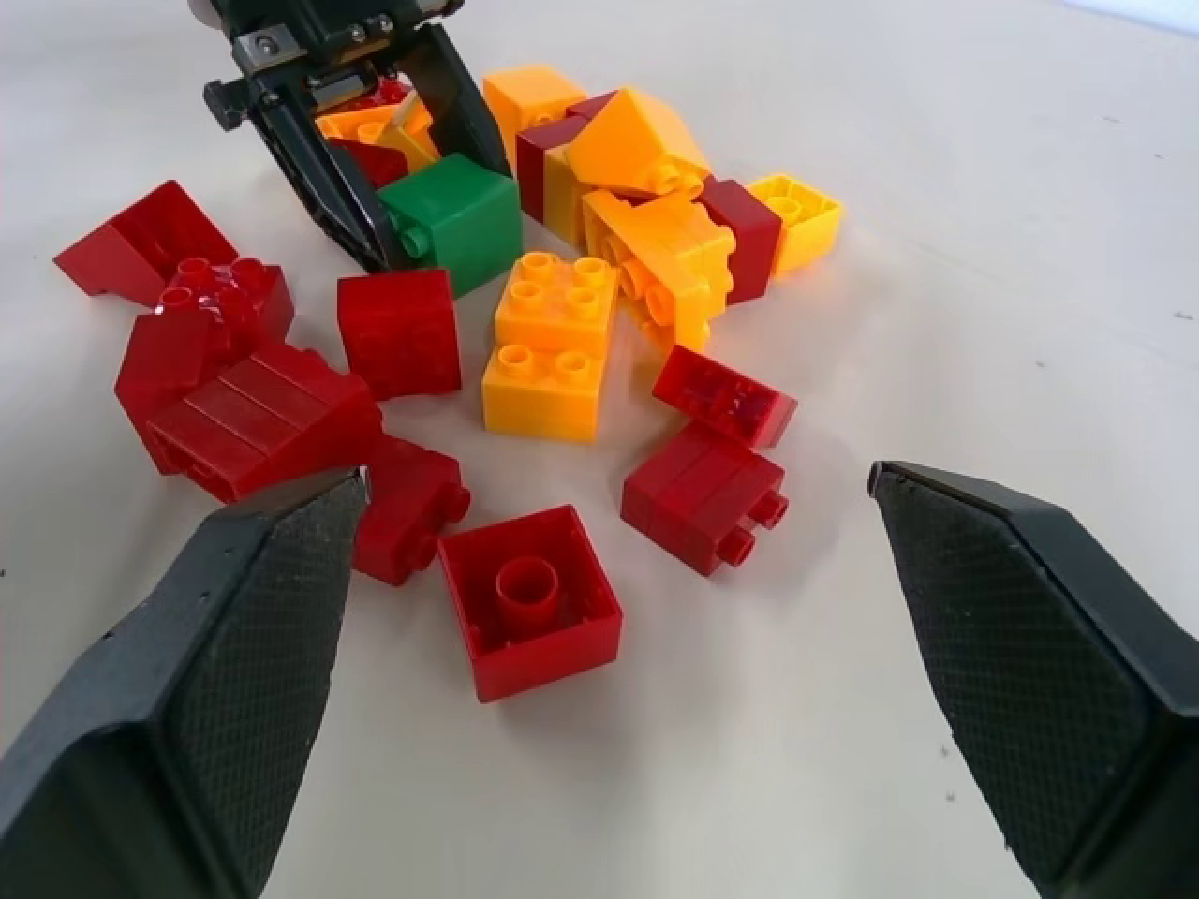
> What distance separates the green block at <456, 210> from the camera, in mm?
228 mm
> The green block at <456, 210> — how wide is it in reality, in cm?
4.2 cm
